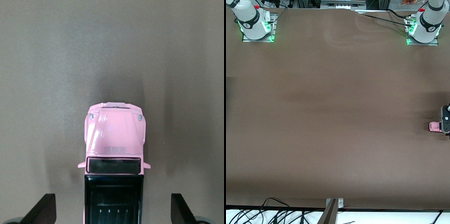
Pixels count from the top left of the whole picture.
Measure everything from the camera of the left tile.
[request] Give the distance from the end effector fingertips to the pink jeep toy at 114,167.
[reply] Approx. 3.4 centimeters.
